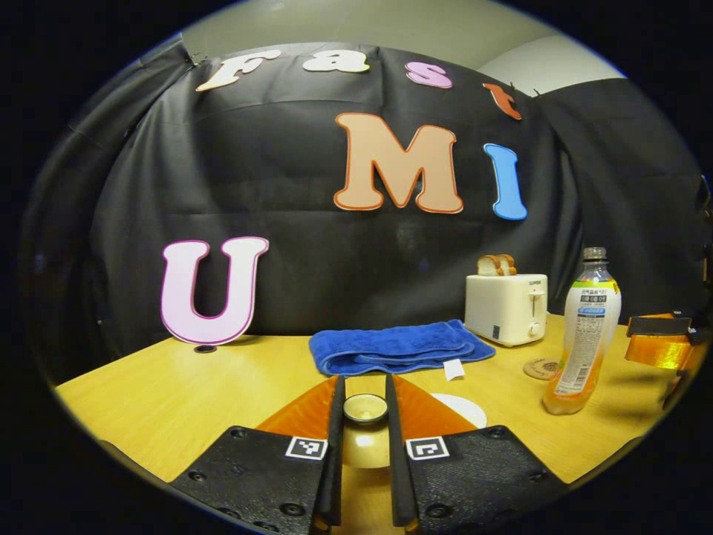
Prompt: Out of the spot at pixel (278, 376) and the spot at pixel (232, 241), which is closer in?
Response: The spot at pixel (278, 376).

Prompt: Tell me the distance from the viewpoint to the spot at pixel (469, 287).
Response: 57.8cm.

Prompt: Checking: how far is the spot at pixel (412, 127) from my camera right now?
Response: 65.2cm.

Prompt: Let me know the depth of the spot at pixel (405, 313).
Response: 64.2cm.

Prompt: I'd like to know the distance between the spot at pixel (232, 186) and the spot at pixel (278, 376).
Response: 57.5cm.

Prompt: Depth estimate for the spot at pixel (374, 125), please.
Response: 62.2cm.

